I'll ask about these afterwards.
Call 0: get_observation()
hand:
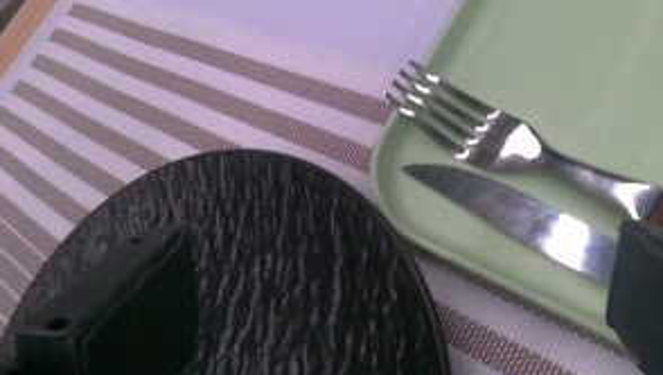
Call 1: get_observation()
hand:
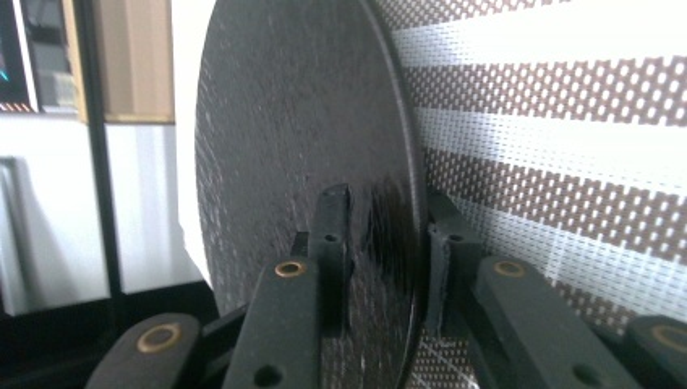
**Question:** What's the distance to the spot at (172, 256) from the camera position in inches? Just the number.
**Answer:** 54.7

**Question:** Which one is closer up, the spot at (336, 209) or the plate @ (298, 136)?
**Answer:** spot at (336, 209)

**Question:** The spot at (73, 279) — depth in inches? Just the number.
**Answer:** 47.0

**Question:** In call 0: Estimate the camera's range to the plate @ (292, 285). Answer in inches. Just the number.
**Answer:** 7.3

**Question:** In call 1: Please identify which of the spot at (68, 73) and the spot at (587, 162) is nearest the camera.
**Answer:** spot at (587, 162)

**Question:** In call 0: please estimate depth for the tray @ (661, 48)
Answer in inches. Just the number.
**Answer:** 6.8

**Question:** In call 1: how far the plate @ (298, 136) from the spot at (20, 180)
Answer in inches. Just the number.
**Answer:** 53.1

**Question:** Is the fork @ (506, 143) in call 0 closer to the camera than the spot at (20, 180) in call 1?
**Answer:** yes

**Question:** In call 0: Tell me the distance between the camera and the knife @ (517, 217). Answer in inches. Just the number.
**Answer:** 6.6

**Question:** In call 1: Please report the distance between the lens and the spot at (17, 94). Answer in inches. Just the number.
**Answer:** 53.0

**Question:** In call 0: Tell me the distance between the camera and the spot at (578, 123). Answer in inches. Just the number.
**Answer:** 6.9

